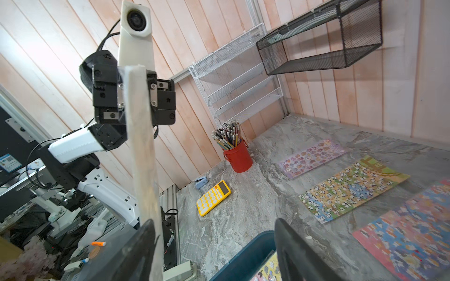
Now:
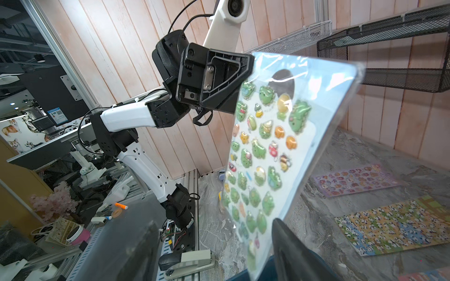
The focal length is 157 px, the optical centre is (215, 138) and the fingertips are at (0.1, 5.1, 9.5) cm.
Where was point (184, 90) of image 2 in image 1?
[103, 111]
